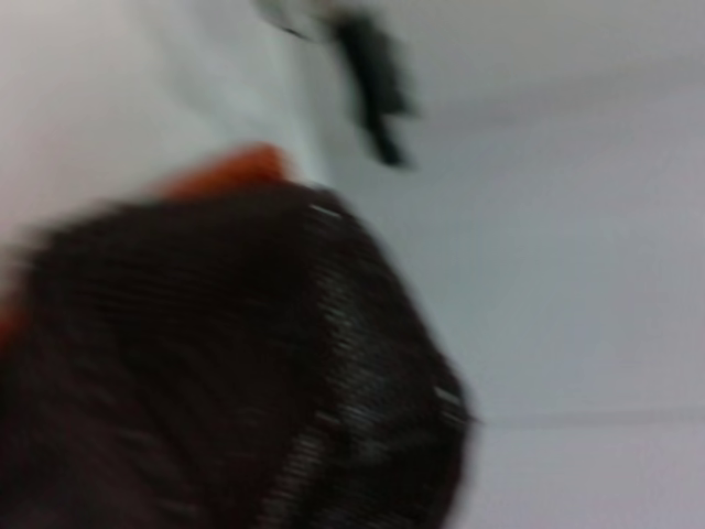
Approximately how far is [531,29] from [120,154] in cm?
46.2

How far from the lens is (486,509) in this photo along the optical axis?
925mm

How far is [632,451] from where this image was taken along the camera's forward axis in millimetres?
857

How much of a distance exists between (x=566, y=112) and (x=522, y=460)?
0.453 meters

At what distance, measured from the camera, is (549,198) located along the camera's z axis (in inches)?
30.60

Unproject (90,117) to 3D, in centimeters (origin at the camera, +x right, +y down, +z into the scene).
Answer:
(-17.4, -9.6, 43.5)

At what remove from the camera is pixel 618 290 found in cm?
79.6

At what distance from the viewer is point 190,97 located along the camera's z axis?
555mm

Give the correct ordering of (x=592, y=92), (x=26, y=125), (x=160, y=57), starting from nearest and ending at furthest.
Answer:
1. (x=26, y=125)
2. (x=160, y=57)
3. (x=592, y=92)

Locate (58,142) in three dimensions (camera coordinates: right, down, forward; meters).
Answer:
(-0.181, -0.074, 0.405)

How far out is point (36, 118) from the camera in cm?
39.0

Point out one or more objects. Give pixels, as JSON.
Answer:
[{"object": "brown basket", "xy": [220, 363]}, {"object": "orange basket", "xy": [234, 170]}]

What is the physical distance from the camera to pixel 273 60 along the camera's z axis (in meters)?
0.728

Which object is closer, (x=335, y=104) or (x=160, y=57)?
(x=160, y=57)

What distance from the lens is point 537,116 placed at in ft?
2.451

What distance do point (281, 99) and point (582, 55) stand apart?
32.5 centimetres

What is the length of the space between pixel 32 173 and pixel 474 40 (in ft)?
1.641

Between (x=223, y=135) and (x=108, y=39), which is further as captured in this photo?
(x=223, y=135)
